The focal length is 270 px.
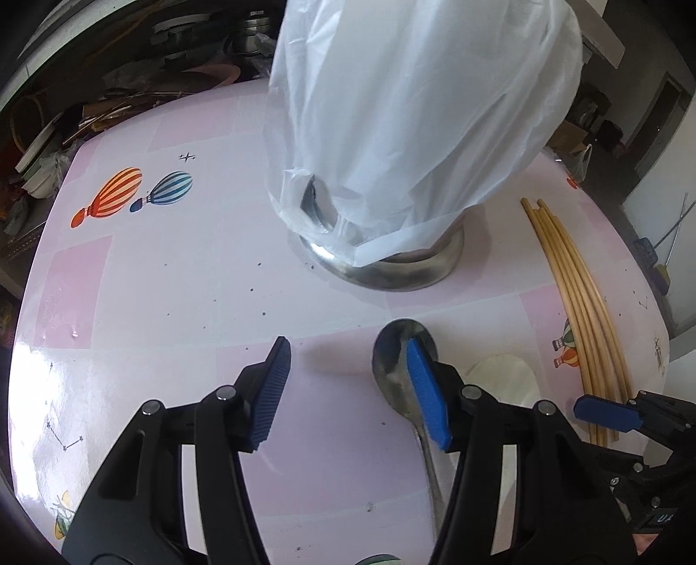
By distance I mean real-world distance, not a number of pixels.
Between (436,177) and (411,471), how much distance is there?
133 millimetres

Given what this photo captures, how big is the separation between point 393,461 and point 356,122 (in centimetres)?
14.2

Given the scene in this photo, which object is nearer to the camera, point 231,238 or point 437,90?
point 437,90

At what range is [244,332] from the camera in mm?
134

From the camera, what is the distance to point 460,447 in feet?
0.207

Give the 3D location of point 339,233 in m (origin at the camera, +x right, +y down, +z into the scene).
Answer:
(-0.005, -0.019, 0.120)

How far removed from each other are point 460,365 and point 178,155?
28.6cm

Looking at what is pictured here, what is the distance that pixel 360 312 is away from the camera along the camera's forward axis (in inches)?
5.80

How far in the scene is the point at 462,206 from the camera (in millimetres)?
81

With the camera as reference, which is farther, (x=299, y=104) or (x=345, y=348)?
(x=345, y=348)

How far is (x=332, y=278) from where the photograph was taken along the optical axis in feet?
0.509

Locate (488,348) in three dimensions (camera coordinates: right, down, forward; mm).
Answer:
(85, 44, 144)

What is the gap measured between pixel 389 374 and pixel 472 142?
0.112 m

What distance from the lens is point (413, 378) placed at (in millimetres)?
107

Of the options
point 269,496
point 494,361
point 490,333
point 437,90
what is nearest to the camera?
point 437,90

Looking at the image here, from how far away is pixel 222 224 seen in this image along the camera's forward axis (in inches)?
6.50

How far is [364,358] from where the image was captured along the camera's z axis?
0.442 feet

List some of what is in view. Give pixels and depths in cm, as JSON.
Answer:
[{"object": "metal spoon", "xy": [394, 361], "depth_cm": 13.4}, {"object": "white plastic bag", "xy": [418, 109], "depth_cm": 5.2}, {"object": "pink table", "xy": [174, 304], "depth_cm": 13.5}, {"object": "shiny metal utensil holder", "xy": [392, 270], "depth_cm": 15.2}]
